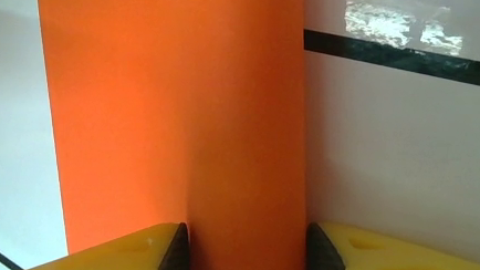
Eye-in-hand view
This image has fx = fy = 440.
Camera frame vertical offset sign from the gripper axis for the orange sheet seen at (167, 111)	up
L/R of the orange sheet seen at (167, 111) w.r.t. gripper	left
